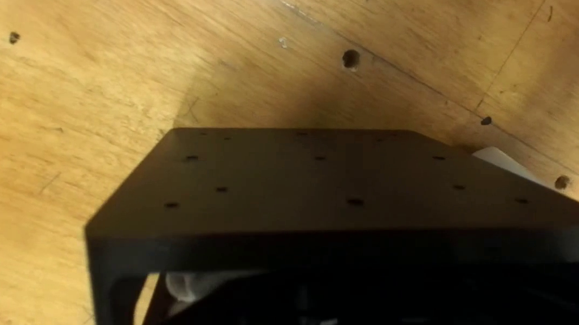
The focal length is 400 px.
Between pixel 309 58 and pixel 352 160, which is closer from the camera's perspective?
pixel 352 160

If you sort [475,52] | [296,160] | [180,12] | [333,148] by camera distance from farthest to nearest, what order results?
[475,52] > [180,12] > [333,148] > [296,160]

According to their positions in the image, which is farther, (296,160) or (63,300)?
(63,300)

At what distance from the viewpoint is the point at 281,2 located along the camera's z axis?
203mm

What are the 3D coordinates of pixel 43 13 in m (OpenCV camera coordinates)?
(-0.118, -0.071, 0.192)

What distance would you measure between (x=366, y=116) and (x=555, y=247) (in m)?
0.135

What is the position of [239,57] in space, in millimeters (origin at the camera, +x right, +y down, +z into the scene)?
(-26, -55, 208)

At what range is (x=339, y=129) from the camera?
0.223 m

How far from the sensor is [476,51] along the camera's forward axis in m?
0.222

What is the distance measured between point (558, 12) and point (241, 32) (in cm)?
17.3

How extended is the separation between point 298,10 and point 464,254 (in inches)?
5.99

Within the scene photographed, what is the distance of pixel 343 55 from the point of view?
21.4cm

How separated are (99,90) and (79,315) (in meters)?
0.137

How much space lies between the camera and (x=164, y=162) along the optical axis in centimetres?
14.4

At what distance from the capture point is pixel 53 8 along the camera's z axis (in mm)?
192

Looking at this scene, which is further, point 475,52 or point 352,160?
point 475,52

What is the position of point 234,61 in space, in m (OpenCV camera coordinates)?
(-0.029, -0.052, 0.208)

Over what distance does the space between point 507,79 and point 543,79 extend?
0.074ft

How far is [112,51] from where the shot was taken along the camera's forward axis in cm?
20.0

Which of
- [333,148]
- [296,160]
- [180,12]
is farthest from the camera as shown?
[180,12]

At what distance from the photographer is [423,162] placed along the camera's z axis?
6.25 inches

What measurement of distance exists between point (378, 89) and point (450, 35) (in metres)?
0.048

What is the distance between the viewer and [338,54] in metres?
0.213
